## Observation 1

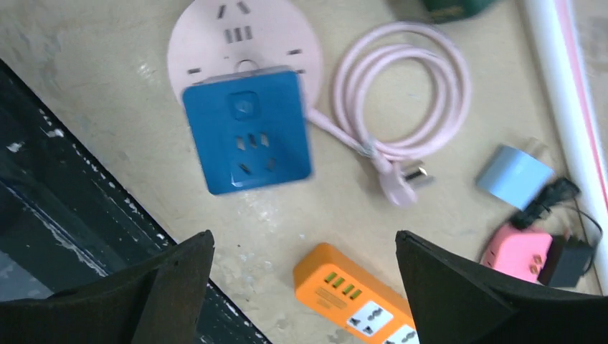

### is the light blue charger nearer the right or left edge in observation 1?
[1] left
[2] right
2

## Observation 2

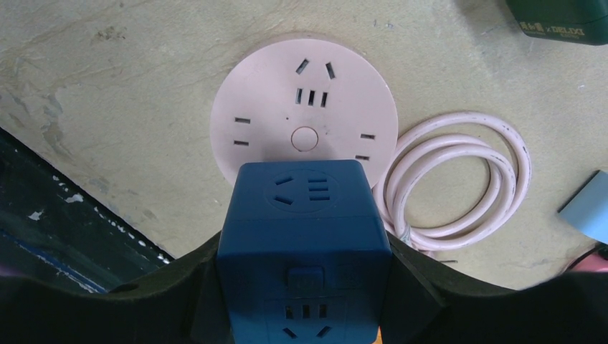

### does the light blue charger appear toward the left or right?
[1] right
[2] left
1

